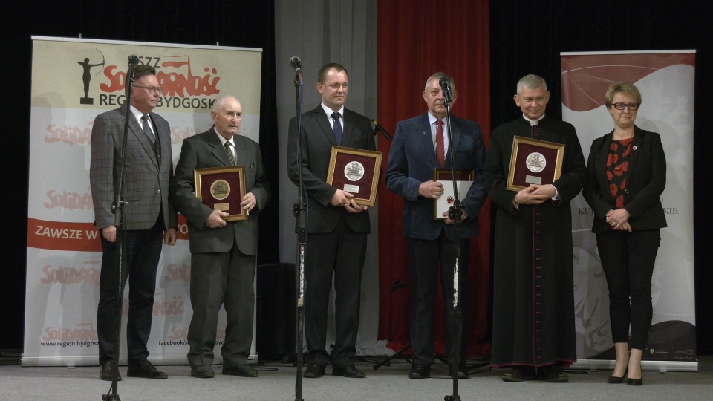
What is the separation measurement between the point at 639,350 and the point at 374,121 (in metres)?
2.18

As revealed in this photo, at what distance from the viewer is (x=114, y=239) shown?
4605 millimetres

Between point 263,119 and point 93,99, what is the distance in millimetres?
1335

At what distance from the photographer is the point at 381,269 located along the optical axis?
6000 mm

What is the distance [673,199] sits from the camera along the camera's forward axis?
17.1ft

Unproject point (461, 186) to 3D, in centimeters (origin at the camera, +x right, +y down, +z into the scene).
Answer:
(66, -9, 482)

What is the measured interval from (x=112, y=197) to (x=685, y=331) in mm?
3857

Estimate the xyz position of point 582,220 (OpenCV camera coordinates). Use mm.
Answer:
(1572, 137, 5312)

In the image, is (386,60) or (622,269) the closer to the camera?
(622,269)

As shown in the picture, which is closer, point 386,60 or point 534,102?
point 534,102

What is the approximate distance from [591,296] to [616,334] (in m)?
0.64

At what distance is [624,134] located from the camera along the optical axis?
4.81 metres

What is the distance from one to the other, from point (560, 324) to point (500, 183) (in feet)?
3.04

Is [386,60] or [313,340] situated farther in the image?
[386,60]

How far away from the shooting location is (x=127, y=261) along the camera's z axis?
4.72 meters

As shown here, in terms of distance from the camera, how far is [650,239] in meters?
4.64

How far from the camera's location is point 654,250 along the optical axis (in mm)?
4672

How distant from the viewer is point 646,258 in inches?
182

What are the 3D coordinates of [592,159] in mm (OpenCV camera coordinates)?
(1502, -263, 4867)

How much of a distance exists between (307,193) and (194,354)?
1237 mm

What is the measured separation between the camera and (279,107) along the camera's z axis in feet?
19.7
